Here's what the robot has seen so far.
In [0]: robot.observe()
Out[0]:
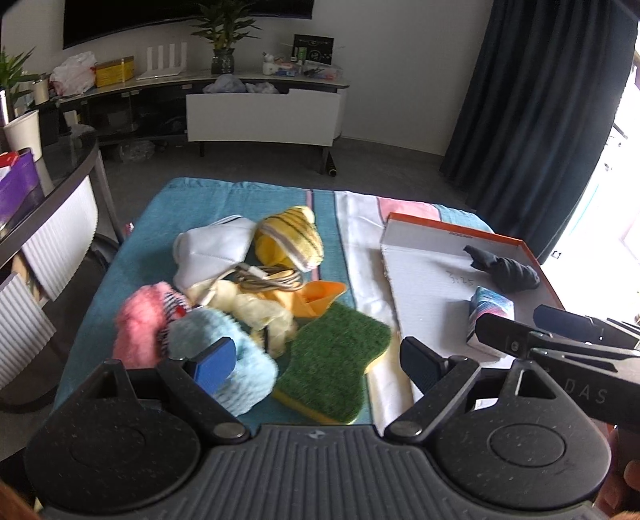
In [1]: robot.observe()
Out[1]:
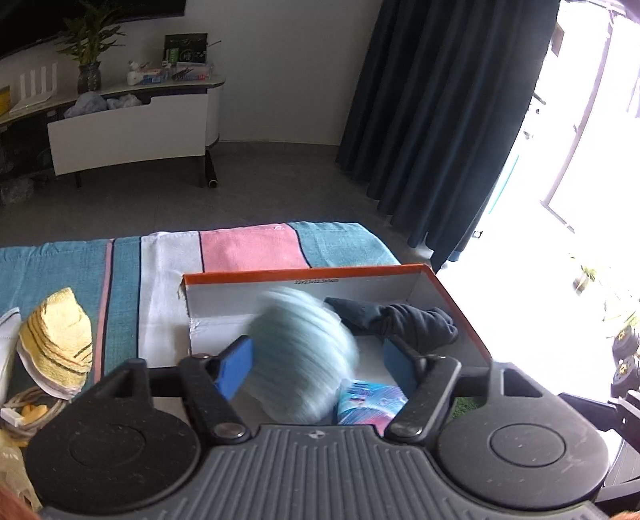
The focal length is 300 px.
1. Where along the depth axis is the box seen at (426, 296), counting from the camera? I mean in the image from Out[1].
It's 258 millimeters away.
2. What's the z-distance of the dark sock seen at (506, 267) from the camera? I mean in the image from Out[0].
Roughly 301 millimeters from the viewpoint.
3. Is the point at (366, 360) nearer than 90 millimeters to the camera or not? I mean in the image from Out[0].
no
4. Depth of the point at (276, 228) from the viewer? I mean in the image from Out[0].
It's 271 millimeters away.
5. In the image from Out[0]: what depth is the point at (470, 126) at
Somewhere near 1099 millimeters.
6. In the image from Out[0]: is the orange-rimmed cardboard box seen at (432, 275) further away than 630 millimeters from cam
no
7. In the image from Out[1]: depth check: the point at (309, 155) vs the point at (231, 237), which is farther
Farther: the point at (309, 155)
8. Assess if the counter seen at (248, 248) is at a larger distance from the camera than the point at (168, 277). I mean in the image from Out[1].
yes
